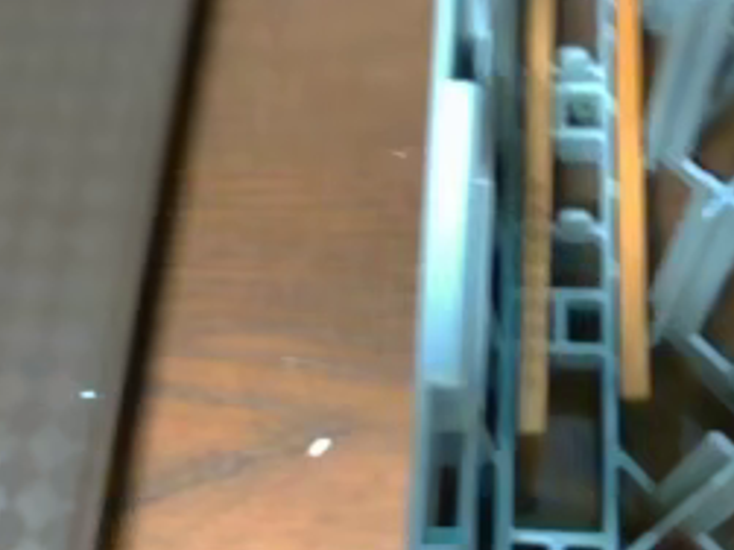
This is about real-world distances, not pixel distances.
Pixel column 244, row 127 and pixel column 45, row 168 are 0.070 meters apart.
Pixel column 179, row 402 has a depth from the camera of 0.291 meters.
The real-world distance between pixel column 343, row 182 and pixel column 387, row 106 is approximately 0.030 meters.
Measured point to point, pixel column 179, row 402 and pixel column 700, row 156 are 0.176 meters apart.
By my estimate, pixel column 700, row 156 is 0.290 meters from the camera.
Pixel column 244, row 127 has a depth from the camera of 0.322 meters.
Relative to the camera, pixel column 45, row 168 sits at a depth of 0.325 meters.
